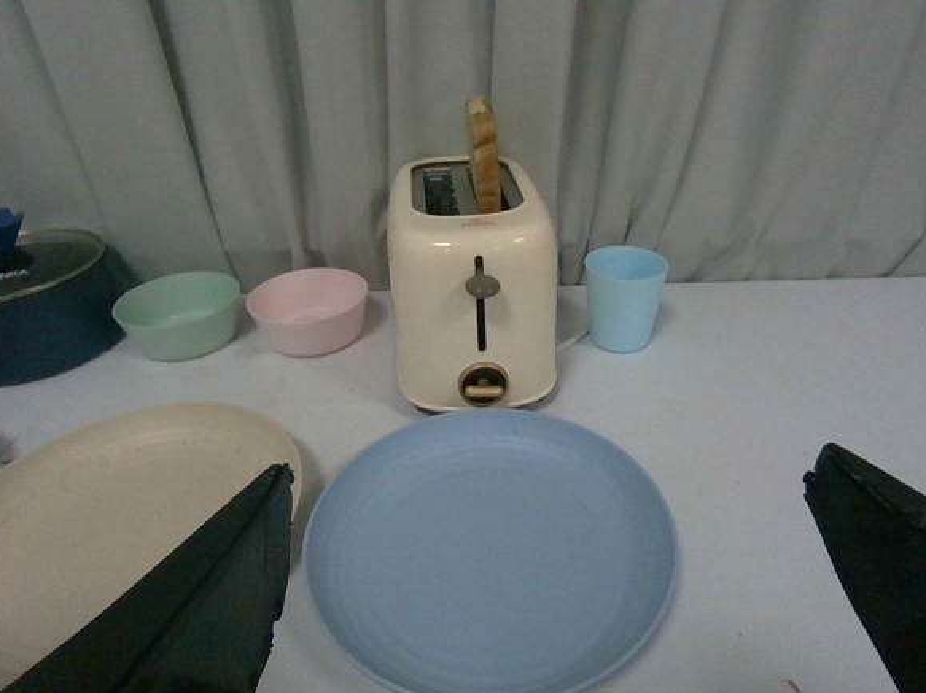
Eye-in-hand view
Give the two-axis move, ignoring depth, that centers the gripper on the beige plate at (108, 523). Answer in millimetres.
257 to the left, 262 down

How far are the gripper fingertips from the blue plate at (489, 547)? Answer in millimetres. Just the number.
326

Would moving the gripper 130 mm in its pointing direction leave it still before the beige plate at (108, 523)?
Yes

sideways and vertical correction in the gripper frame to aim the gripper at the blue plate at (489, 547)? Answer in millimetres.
2 to the right, 255 down

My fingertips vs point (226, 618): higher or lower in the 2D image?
Higher

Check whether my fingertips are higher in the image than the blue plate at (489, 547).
Yes

